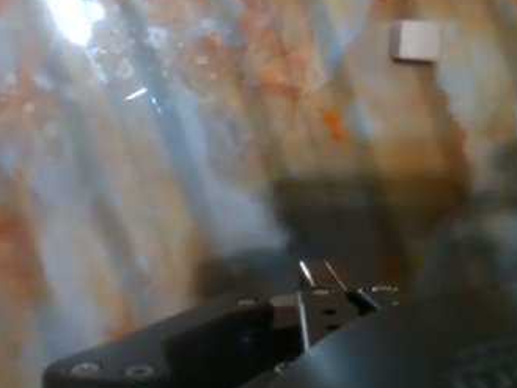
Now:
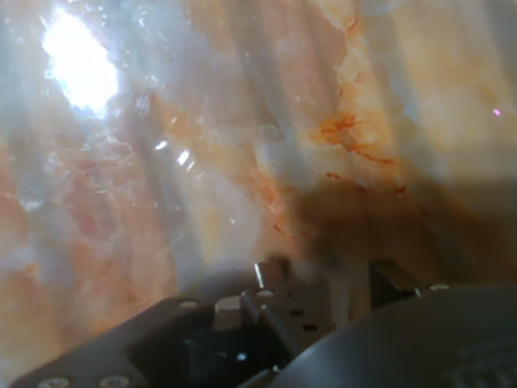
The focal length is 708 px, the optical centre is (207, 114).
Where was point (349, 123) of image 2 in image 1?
out of view
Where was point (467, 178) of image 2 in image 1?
out of view
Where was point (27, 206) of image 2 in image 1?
out of view
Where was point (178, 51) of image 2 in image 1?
out of view
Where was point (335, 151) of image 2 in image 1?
out of view
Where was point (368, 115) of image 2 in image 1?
out of view
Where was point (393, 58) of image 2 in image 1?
out of view
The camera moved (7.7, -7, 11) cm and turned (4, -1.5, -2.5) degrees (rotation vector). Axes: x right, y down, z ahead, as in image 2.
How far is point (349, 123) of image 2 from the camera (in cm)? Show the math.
Match in image 1: out of view, so can't triangulate
Depth ≈ 25.7 cm
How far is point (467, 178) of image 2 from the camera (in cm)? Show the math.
Match in image 1: out of view, so can't triangulate
Depth ≈ 25.8 cm
